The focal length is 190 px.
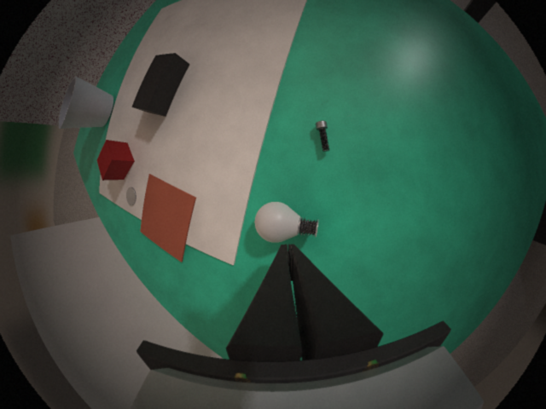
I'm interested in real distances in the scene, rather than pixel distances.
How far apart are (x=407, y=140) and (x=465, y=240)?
0.392ft

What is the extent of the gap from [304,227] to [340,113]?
0.316 feet

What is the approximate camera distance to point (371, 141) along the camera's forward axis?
13.1 cm

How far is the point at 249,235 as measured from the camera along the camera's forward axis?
165mm

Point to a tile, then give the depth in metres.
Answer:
(166, 216), 0.181 metres

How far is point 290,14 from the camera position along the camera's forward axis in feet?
0.41

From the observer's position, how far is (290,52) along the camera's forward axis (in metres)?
0.14

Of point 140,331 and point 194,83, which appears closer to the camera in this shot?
point 194,83

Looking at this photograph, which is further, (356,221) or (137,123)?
(137,123)

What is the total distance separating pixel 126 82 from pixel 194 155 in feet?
0.72

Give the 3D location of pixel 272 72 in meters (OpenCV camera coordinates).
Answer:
(0.000, -0.120, 0.141)

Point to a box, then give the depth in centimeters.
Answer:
(160, 83), 14.1 centimeters

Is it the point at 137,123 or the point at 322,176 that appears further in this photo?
the point at 137,123

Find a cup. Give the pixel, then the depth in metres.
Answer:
(91, 109), 0.163 metres

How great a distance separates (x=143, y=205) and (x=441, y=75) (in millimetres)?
363

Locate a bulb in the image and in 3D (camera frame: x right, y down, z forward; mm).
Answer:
(281, 223), at (6, 13, 127)

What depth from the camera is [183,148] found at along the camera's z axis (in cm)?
17.0

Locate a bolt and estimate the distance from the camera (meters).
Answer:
(322, 135), 0.134 meters

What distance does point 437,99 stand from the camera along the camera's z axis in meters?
0.11

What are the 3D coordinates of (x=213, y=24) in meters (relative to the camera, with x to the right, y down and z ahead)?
(-0.073, -0.223, 0.147)

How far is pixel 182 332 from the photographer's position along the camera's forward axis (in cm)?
39.6

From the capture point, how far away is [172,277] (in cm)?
19.7

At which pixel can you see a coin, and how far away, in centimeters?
(130, 196), 19.6 centimeters
